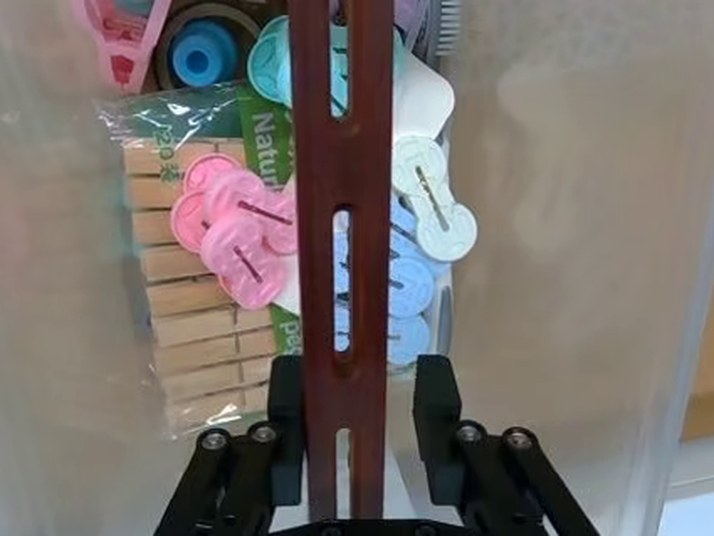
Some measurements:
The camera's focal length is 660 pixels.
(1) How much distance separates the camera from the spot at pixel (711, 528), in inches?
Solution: 14.8 inches.
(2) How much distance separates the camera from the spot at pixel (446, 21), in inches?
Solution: 11.3 inches.
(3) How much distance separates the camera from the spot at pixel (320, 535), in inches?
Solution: 4.7 inches.
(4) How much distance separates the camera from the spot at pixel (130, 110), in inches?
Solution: 10.6 inches.
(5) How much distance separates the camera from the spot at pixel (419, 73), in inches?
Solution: 10.6 inches.
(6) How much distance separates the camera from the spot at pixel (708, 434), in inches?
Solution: 15.7 inches.
